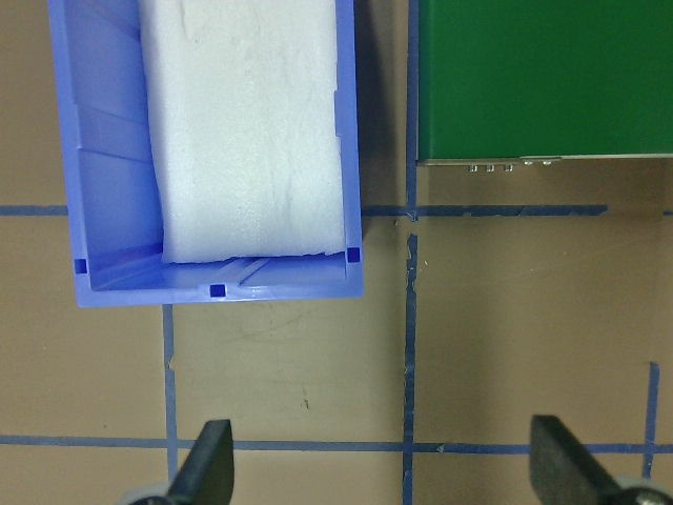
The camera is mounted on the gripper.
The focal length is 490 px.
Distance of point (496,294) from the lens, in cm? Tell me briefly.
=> 46.9 cm, roughly.
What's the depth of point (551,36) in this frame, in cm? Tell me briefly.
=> About 37.4 cm.
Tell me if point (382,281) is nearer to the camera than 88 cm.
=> yes
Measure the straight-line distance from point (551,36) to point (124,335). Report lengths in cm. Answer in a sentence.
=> It's about 46.3 cm.
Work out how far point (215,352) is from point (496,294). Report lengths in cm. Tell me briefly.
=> Around 28.1 cm.
